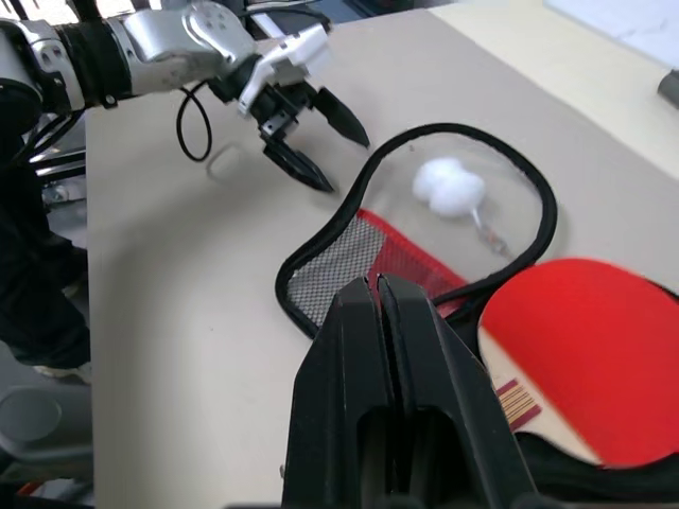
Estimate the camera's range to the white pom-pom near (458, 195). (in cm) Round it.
39 cm

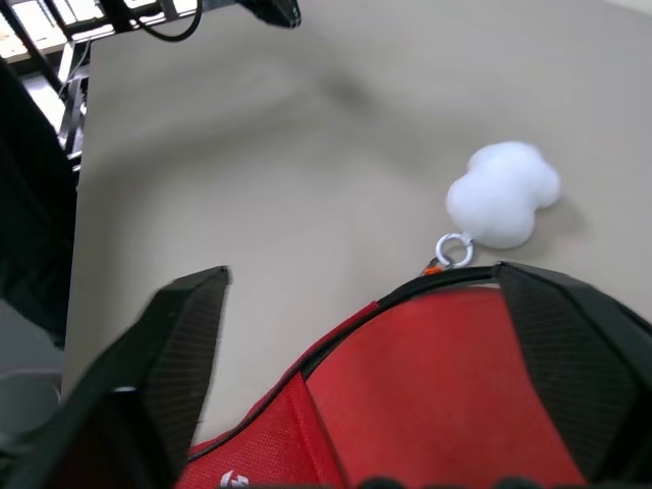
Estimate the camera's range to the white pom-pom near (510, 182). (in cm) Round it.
23 cm

